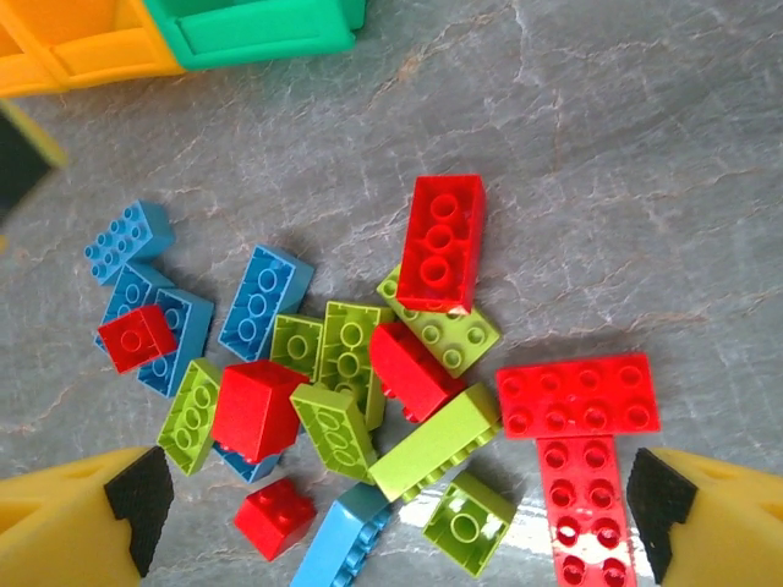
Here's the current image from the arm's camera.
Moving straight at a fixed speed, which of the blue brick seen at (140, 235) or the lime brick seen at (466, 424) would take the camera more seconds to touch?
the blue brick
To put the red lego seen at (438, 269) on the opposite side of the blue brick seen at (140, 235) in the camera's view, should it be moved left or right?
left
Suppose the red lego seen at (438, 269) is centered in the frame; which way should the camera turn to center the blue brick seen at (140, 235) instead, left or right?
left
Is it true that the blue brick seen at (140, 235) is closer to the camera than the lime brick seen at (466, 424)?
no
